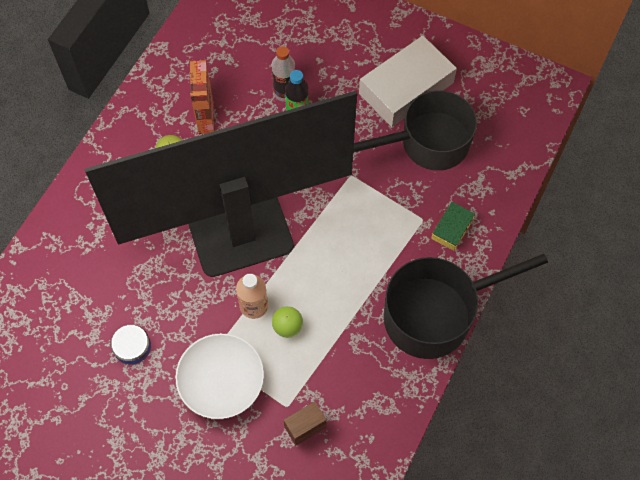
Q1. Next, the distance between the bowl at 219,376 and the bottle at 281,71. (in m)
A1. 0.74

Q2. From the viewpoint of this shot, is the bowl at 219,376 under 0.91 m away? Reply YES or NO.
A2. NO

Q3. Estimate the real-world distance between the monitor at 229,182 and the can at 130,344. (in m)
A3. 0.43

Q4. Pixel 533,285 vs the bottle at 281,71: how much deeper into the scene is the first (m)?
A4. 0.92

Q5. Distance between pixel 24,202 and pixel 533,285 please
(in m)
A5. 1.75

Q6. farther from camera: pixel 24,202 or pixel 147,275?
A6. pixel 24,202

